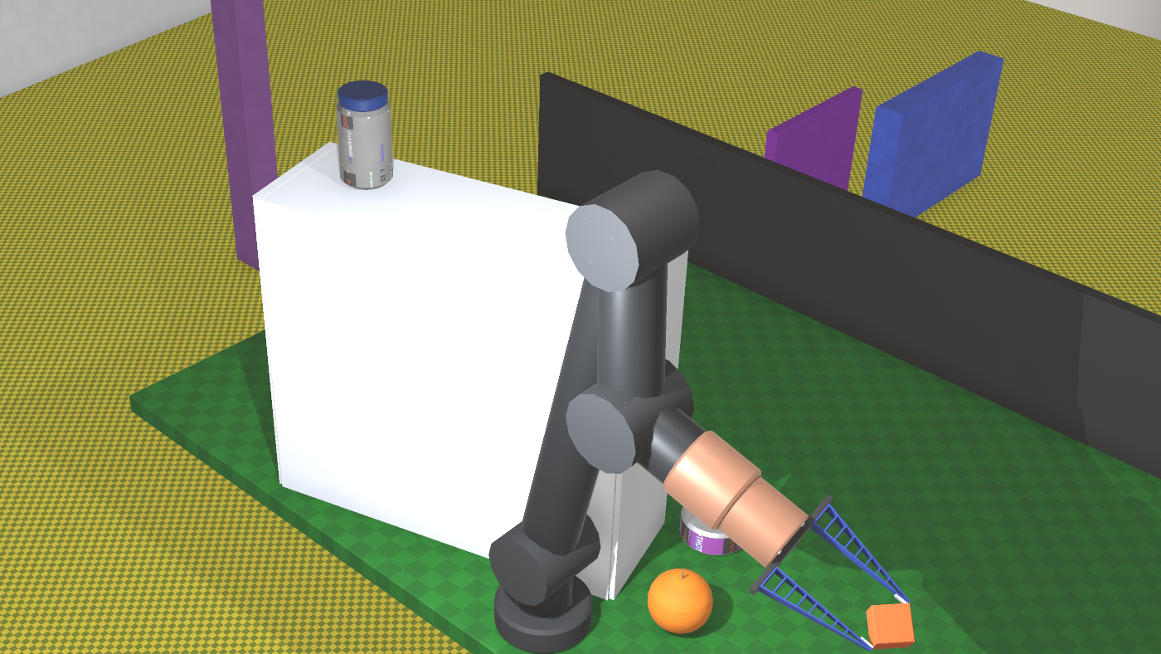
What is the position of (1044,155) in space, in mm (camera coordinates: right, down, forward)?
(1496, -552, 4826)

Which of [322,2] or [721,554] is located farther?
[322,2]

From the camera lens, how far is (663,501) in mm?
1848

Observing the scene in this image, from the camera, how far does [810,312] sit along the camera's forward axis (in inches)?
90.21

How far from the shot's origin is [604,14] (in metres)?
5.717

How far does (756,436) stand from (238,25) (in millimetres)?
2144

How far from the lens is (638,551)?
5.925 ft

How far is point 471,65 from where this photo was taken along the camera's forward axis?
5268mm

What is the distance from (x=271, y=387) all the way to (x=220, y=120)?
10.413 ft

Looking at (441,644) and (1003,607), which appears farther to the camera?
(441,644)

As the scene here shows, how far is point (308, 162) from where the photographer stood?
5.792ft

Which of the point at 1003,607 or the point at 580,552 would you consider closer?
the point at 580,552

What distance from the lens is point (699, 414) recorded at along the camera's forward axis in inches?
81.73

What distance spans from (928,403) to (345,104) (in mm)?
950

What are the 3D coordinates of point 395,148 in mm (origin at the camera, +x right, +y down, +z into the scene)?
(-580, -561, 4703)

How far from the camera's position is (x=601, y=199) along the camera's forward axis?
4.400 ft

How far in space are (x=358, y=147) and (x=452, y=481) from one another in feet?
1.339
